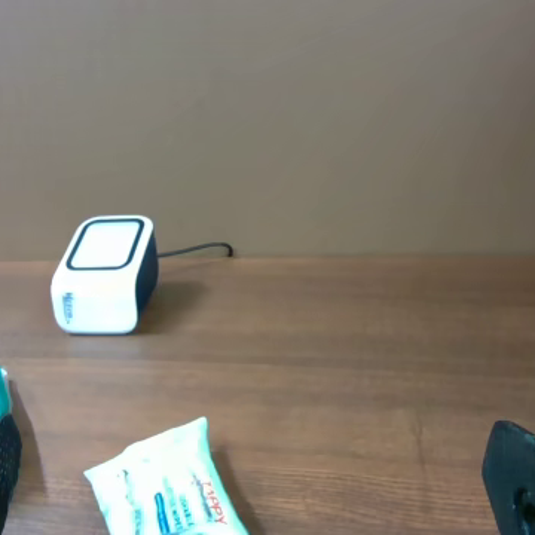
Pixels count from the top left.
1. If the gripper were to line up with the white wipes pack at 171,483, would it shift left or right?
Left
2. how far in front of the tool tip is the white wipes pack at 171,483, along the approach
Approx. 128 millimeters
